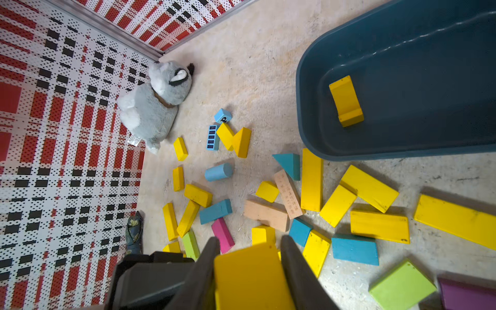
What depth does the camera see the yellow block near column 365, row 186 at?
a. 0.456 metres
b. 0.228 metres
b

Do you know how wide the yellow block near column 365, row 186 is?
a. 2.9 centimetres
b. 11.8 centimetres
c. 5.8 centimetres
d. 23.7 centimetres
a

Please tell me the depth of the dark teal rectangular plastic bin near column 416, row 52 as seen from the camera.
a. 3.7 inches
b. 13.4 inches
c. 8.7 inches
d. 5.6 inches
c

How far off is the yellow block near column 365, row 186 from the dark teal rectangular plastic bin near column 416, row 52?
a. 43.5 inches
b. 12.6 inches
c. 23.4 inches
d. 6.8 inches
d

